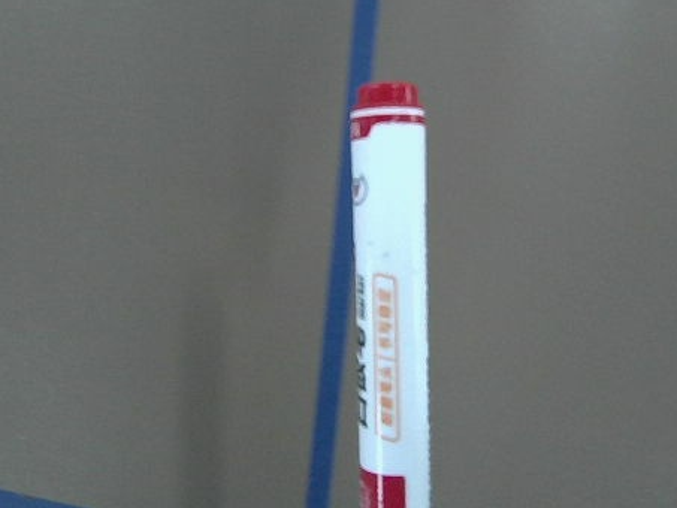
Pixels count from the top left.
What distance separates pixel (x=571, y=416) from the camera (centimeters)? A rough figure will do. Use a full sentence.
The z-distance from the camera to pixel (x=571, y=416) is 28 cm.

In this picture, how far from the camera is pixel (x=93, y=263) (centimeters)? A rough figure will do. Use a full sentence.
The camera's distance to pixel (x=93, y=263) comes out to 31 cm.

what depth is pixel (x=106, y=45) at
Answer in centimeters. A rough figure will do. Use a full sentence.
The camera is separated from pixel (x=106, y=45) by 30 cm.

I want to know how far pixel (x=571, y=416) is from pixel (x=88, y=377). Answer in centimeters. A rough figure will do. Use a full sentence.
Pixel (x=88, y=377) lies at a distance from pixel (x=571, y=416) of about 21 cm.

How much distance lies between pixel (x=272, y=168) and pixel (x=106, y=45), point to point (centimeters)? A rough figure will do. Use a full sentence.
The Euclidean distance from pixel (x=272, y=168) to pixel (x=106, y=45) measures 9 cm.

